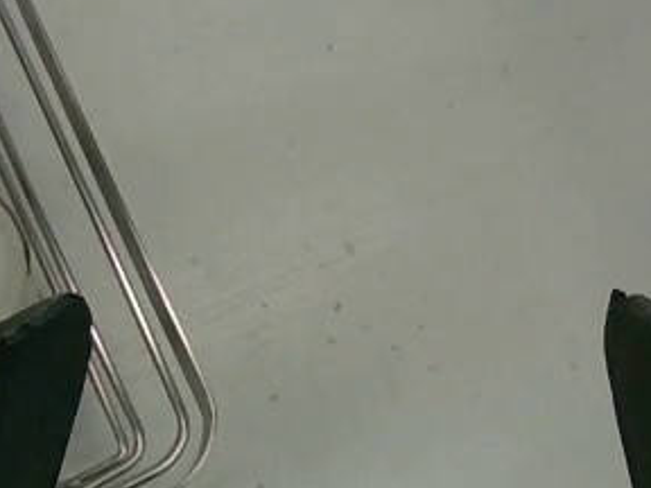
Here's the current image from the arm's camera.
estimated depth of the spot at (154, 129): 39.9 cm
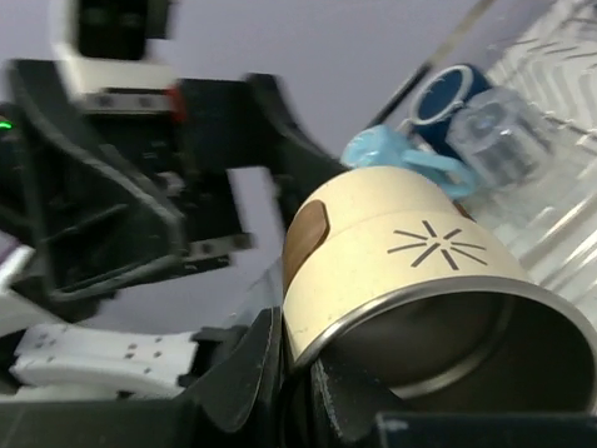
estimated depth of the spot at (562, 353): 12.7 cm
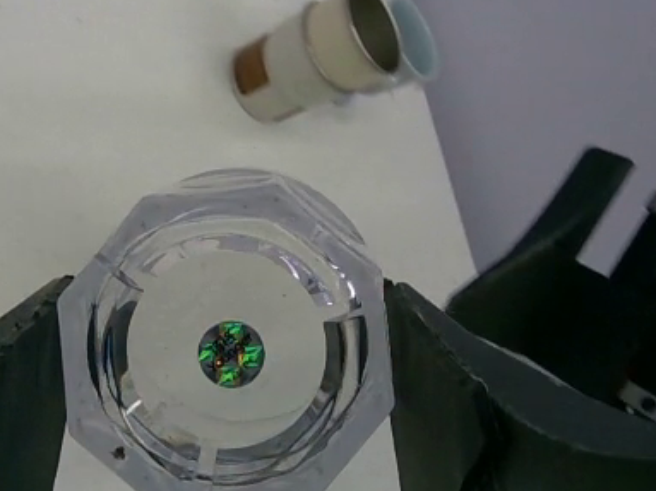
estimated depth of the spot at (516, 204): 86.4 cm
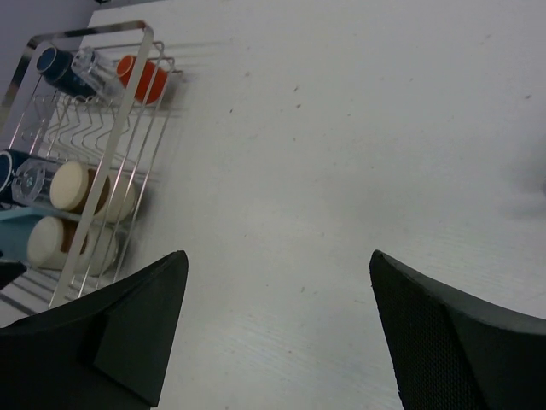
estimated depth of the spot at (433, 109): 35.8 cm
